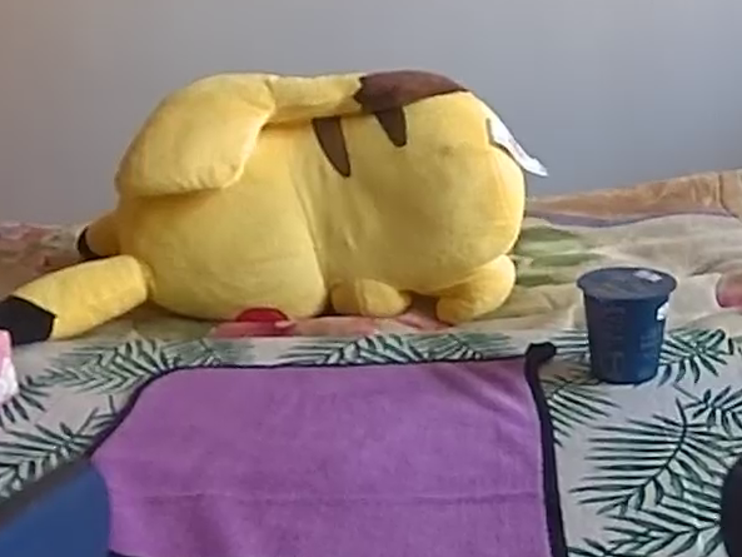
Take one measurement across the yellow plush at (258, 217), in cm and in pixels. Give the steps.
Actual size ~ 21.4 cm
Edges: (252, 74), (263, 307)
Size in pixels = sqrt((263 - 252)**2 + (307 - 74)**2) = 233 px
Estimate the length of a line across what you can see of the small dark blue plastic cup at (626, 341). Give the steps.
Actual size ~ 8.0 cm
Edges: (626, 267), (626, 383)
Size in pixels = 383 - 267 = 116 px
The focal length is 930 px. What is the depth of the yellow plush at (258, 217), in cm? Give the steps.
Distance = focal length * actual size / size in pixels = 930 * 21.4 / 233 = 85.4 cm
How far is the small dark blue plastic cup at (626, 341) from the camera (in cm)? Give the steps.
Distance = focal length * actual size / size in pixels = 930 * 8.0 / 116 = 64.1 cm
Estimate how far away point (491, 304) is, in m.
0.829
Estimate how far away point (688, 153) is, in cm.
178.9
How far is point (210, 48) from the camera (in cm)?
182.4
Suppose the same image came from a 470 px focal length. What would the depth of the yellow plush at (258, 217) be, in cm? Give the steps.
Distance = focal length * actual size / size in pixels = 470 * 21.4 / 233 = 43.2 cm
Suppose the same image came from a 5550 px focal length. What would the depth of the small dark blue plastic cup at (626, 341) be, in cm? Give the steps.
Distance = focal length * actual size / size in pixels = 5550 * 8.0 / 116 = 382.8 cm
